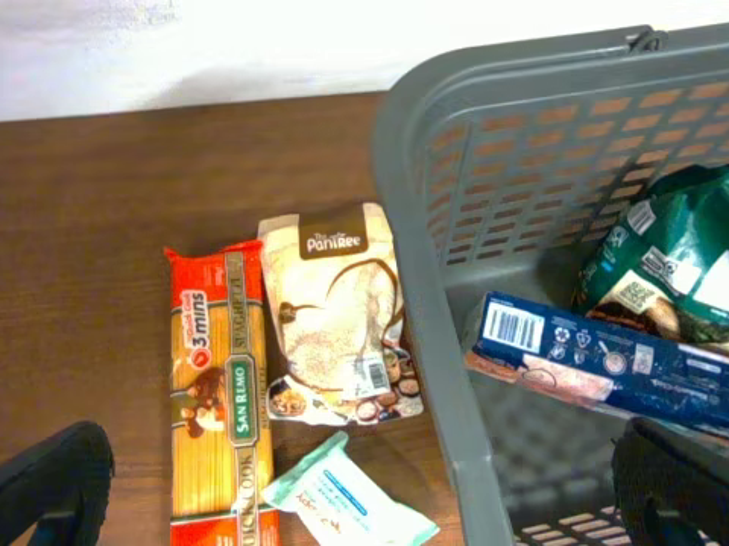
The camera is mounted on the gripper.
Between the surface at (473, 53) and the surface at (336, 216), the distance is 28.0 centimeters.
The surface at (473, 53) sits 26.0 centimeters from the camera.
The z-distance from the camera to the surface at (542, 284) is 48.1 centimeters.
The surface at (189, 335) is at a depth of 45.4 centimeters.
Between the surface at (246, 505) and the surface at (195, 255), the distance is 25.4 centimeters.
